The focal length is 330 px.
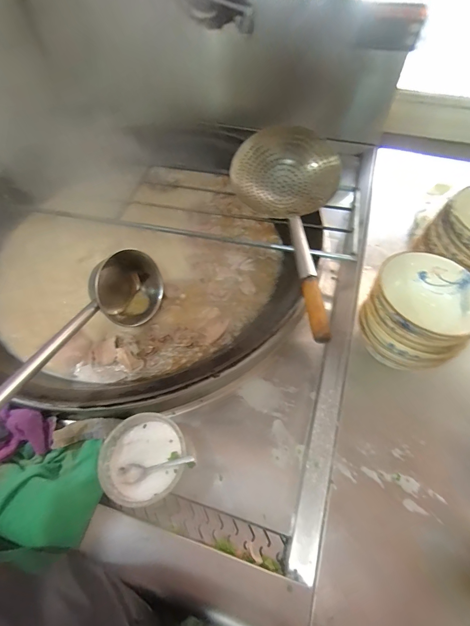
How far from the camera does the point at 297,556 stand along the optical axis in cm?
47.5

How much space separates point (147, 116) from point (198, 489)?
0.770 m

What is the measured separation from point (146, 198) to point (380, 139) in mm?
640

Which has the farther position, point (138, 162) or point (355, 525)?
point (138, 162)

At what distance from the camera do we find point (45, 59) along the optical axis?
1.488ft

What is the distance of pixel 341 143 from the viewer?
887 mm

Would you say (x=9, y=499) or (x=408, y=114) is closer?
(x=9, y=499)

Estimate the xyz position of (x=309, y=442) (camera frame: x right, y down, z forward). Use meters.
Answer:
(0.134, 0.231, 0.582)

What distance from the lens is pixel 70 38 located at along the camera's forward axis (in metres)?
0.437

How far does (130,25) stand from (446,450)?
90.5 cm

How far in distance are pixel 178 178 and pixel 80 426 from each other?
24.70 inches

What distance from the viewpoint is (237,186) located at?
2.447ft

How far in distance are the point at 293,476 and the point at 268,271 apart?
1.570ft

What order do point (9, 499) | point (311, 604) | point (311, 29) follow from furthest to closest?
point (311, 29) → point (9, 499) → point (311, 604)

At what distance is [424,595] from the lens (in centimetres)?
50.7

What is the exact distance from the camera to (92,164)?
0.762 meters

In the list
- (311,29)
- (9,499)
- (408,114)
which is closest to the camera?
(9,499)

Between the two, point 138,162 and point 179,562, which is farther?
point 138,162

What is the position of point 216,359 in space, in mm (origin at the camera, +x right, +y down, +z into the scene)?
(-35, 90, 625)

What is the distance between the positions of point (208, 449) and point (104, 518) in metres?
0.189

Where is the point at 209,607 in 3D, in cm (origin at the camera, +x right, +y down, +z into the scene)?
(-3.4, 39.5, 43.6)

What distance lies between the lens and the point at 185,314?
0.782 metres

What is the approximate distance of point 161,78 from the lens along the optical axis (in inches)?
25.77
